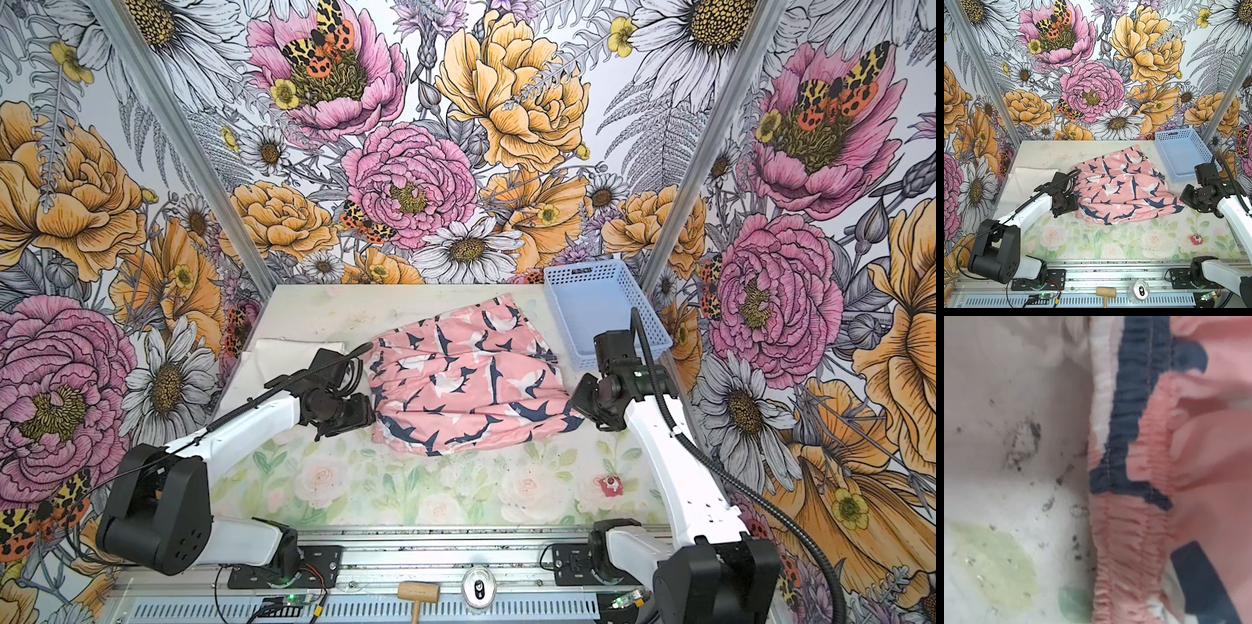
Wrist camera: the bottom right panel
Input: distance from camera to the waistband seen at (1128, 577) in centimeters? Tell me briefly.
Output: Close to 12.7 centimeters.
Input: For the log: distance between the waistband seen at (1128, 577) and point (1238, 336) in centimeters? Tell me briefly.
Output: approx 8.2 centimeters
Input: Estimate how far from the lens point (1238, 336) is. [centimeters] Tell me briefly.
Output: Maybe 11.5 centimeters.
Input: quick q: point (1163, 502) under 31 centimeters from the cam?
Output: yes
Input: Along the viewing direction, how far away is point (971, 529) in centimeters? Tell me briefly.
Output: Depth: 12.8 centimeters.
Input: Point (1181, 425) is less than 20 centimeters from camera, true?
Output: yes
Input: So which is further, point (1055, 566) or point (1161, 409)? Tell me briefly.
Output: point (1055, 566)
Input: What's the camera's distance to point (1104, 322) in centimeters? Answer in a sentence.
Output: Point (1104, 322) sits about 10.5 centimeters away.
